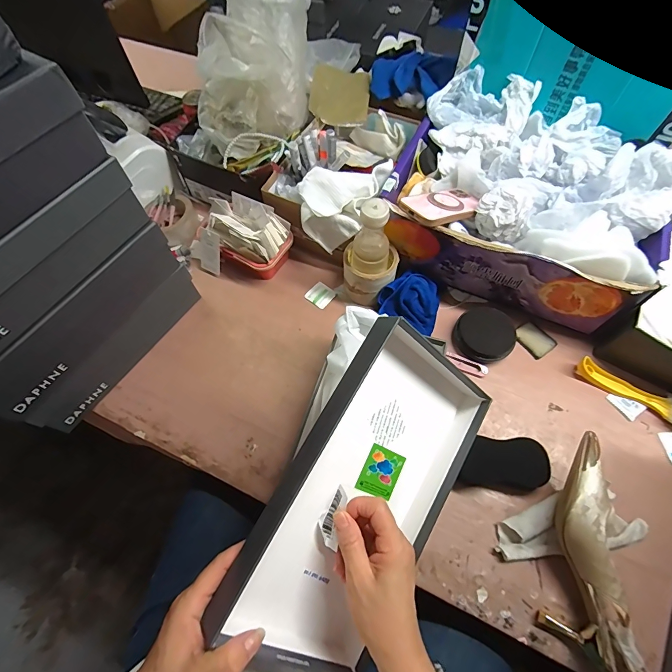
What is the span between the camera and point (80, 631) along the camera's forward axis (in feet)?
3.262

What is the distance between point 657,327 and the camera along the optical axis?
583mm

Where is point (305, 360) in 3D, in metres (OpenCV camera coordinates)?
(-0.049, 0.039, 0.596)

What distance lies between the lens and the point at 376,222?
19.87 inches

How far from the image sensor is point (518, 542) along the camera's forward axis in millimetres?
465

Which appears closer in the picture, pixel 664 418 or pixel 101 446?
pixel 664 418

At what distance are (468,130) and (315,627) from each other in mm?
705

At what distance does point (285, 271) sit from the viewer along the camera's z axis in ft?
2.239

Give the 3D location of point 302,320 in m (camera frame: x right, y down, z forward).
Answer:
(-0.059, -0.028, 0.634)

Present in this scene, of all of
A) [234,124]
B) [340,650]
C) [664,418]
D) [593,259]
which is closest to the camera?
[340,650]

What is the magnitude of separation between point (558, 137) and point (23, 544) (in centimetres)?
162.5

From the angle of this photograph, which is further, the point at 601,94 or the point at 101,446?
the point at 101,446

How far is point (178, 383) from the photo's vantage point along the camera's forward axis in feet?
1.925

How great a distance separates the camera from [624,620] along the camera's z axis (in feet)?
1.318

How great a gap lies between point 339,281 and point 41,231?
42.5 cm

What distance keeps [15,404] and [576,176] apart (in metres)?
0.799

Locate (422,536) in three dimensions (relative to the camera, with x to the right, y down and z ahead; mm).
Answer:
(88, 205, 373)

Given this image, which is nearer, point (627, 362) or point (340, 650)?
point (340, 650)

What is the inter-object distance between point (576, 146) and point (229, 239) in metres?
0.554

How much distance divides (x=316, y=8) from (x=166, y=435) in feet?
2.927

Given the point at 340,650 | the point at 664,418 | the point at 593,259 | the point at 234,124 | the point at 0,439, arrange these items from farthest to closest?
the point at 0,439 > the point at 234,124 > the point at 664,418 > the point at 593,259 > the point at 340,650

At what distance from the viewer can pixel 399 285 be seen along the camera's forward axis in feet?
1.968

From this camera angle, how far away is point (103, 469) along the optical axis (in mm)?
1133
